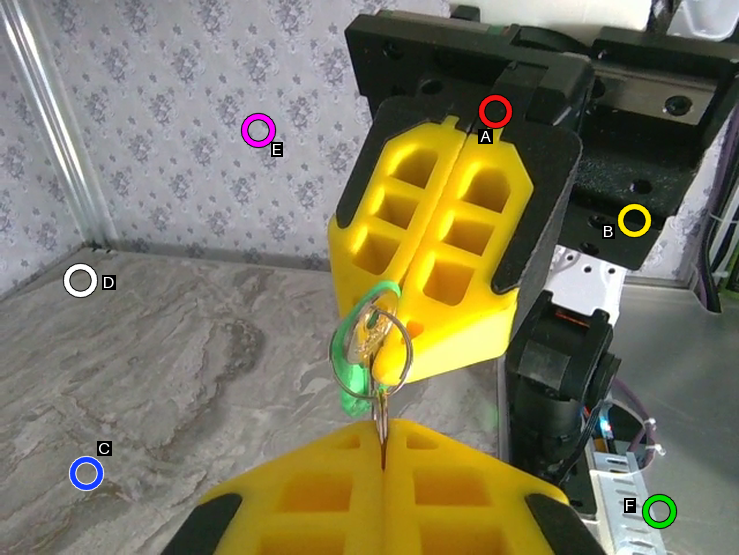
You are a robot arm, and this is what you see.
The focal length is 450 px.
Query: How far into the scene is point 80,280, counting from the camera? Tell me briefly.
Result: The camera is separated from point 80,280 by 70.8 centimeters.
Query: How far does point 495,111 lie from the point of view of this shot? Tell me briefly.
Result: The camera is separated from point 495,111 by 10.7 centimeters.
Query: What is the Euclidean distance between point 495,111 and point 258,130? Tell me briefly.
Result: Between point 495,111 and point 258,130, the distance is 65.8 centimeters.
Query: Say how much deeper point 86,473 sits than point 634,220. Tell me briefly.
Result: Behind point 634,220, at a greater camera distance, sits point 86,473, by 29.1 centimeters.
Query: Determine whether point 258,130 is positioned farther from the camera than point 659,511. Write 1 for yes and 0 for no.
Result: 1
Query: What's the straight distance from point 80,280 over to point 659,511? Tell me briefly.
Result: Going straight from point 80,280 to point 659,511 covers 80.5 centimeters.
